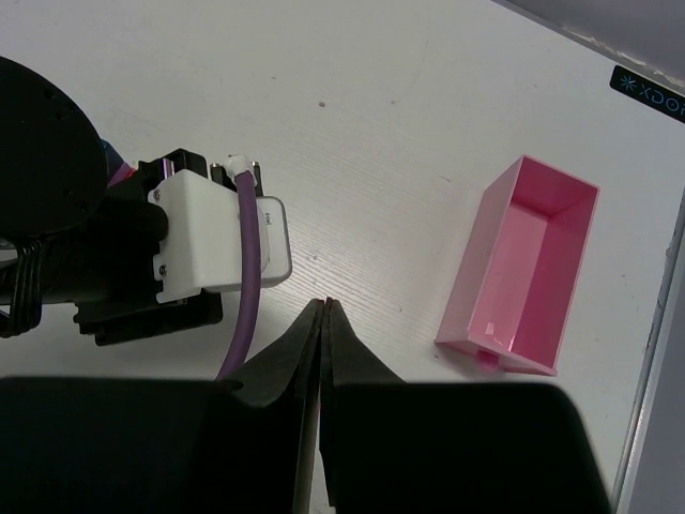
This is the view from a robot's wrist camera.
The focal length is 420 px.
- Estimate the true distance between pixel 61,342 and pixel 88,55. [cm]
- Approx. 27.4 cm.
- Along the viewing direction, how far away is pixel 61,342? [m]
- Approx. 0.342 m.
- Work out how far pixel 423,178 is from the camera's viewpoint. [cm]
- Approx. 41.5 cm.
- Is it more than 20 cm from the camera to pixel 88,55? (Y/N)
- Y.
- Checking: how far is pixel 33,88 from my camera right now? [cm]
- Approx. 12.8 cm.
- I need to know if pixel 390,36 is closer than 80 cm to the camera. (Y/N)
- Y.
